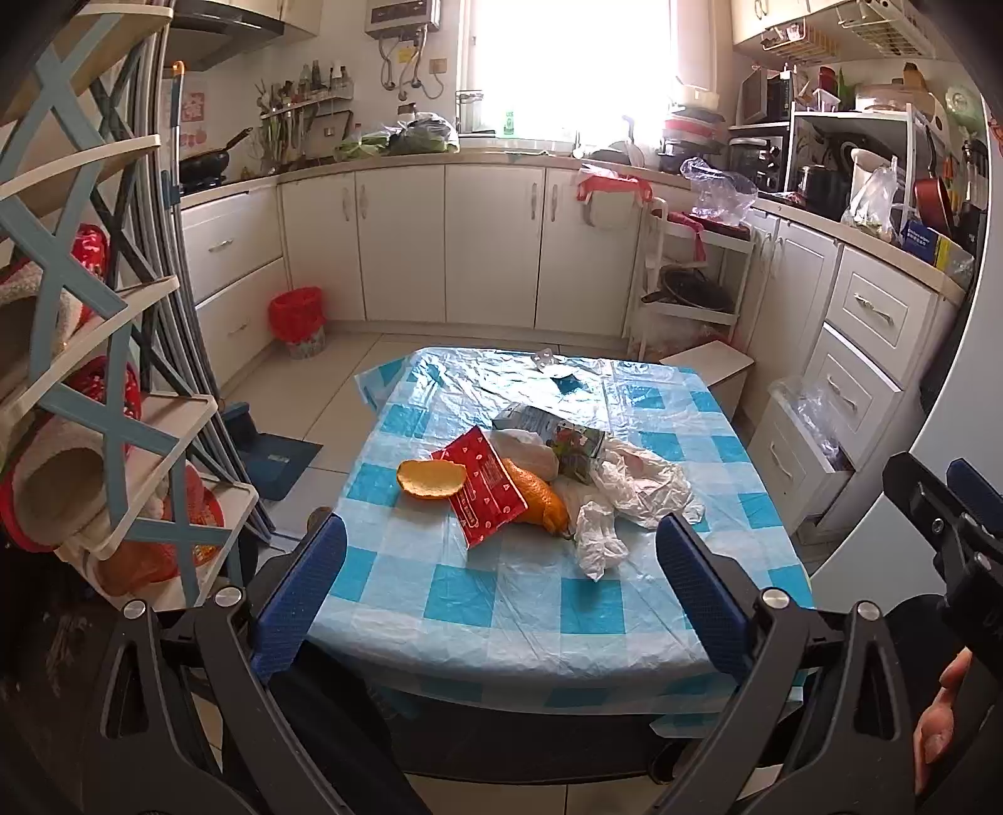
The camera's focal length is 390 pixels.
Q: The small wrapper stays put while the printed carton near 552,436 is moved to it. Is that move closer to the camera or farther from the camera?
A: farther
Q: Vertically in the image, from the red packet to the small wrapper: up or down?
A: up
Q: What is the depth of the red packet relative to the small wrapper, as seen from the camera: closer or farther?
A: closer
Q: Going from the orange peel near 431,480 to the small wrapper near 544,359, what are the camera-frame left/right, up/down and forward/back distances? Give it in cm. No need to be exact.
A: 14 to the right, 15 up, 24 forward
